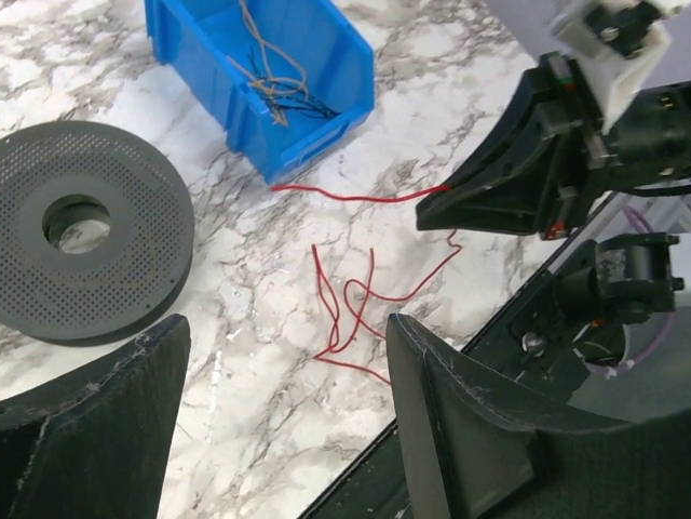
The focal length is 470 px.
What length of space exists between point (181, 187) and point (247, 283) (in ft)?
0.400

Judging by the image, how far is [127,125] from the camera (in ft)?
1.618

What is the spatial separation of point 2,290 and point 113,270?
84 mm

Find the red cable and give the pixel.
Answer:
(369, 199)

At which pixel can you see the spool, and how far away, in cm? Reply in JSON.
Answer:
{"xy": [68, 229], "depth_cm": 43.7}

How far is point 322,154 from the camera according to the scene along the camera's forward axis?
0.564m

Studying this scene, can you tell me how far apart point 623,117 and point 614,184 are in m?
0.038

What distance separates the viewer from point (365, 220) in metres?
0.557

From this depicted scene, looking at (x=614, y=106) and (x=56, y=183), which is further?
(x=56, y=183)

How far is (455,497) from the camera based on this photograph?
84mm

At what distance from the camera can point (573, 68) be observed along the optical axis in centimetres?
26.1

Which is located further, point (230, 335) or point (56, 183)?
point (230, 335)

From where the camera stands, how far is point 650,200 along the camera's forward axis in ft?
2.381

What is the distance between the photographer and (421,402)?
0.106 meters

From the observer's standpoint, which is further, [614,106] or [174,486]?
[174,486]

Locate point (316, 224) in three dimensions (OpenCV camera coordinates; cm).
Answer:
(-3.4, -4.0, 53.5)

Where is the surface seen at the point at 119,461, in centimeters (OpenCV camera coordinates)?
(-4.4, 3.9, 8.7)

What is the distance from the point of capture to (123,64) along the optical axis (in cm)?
51.2

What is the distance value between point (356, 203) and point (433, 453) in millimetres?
475
